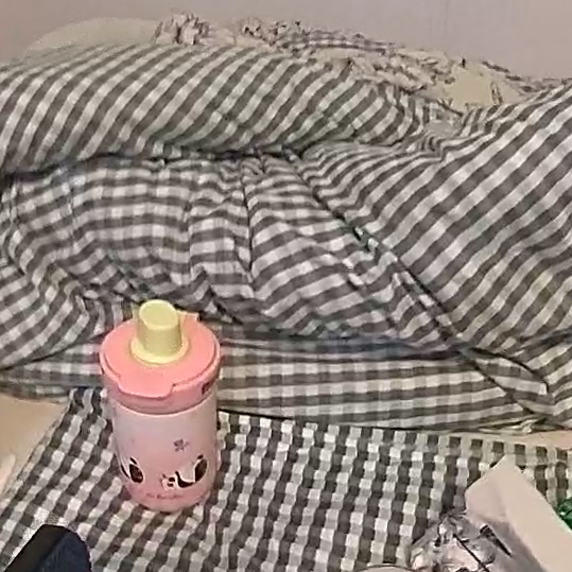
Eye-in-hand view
Question: In this image, is the pink panda bottle narrower than 52 mm?
Options: No | Yes
Answer: No

Question: Find the depth of the pink panda bottle.
Options: 411 mm | 809 mm
Answer: 411 mm

